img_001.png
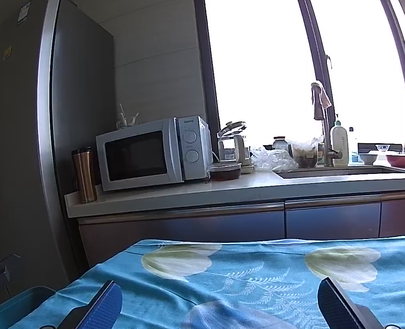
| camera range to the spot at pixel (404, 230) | 0.610 m |
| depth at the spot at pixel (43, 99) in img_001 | 0.732 m |
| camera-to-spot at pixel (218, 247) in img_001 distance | 0.451 m |
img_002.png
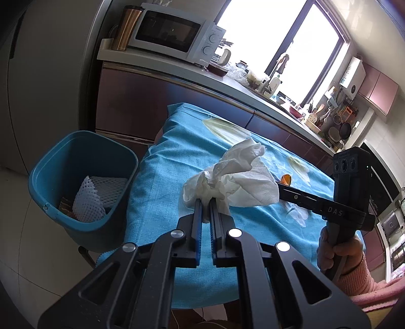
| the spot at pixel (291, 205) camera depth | 0.315 m |
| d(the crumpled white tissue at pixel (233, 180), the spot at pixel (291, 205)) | 0.279 m |
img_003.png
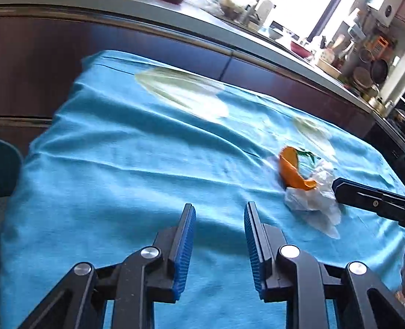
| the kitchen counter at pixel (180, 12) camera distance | 0.491 m |
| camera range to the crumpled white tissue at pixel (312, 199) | 0.252 m |
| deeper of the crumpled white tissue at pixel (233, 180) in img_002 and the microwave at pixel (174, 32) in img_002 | the microwave |
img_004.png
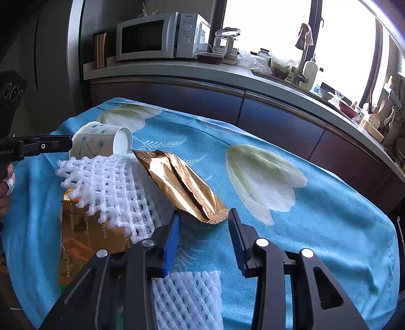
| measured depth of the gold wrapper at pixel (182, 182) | 0.139 m |
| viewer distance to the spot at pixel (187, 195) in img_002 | 0.122 m |
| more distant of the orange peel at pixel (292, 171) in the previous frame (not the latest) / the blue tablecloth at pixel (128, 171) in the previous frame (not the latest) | the orange peel |
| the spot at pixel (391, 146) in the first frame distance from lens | 1.167 m |
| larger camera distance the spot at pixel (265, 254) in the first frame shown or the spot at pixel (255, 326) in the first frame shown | the spot at pixel (265, 254) in the first frame shown |
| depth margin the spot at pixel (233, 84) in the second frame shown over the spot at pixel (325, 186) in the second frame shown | 0.181 m |
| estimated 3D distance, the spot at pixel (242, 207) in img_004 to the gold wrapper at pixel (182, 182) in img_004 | 0.082 m |
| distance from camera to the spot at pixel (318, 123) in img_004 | 0.440 m |
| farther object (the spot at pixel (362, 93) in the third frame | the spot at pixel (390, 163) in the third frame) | the spot at pixel (362, 93) in the third frame |
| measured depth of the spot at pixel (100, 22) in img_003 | 0.423 m |
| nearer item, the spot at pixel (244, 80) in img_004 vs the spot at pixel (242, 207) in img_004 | the spot at pixel (242, 207) in img_004 |
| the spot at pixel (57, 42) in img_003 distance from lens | 0.408 m |
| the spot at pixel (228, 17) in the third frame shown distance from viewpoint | 0.957 m |
